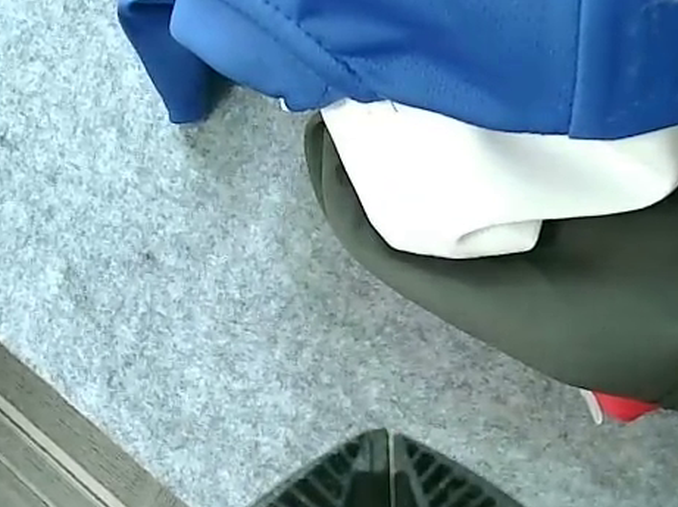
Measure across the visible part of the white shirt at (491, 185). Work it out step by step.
True size ≈ 8.4 cm
Endpoints: (347, 174), (662, 198)
Apparent size = √((662 − 347)² + (198 − 174)²) = 316 px
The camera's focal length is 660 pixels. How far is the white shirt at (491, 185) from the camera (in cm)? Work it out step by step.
Depth = focal length × true size / apparent size = 660 × 8.4 / 316 = 17.5 cm
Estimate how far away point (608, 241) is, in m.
0.182
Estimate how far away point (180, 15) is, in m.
0.179
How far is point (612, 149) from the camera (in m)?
0.159
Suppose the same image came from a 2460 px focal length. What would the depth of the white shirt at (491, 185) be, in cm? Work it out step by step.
Depth = focal length × true size / apparent size = 2460 × 8.4 / 316 = 65.4 cm
